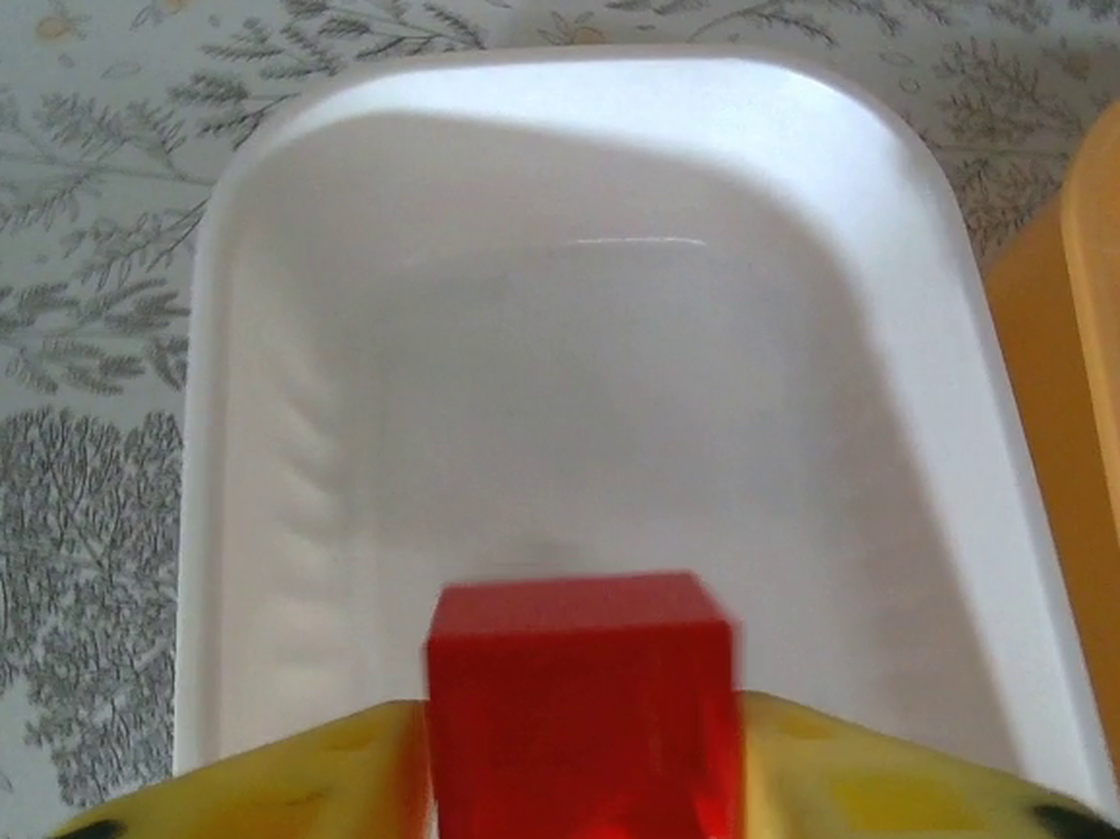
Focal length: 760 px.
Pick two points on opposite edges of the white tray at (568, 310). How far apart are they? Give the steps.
True span ~ 16.5 cm
Edge pixels: (188, 395), (1022, 438)
Apparent span = sqrt((1022 - 188)**2 + (438 - 395)**2) = 835 px
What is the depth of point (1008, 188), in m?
0.24
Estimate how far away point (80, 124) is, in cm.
23.6
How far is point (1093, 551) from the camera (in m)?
0.16
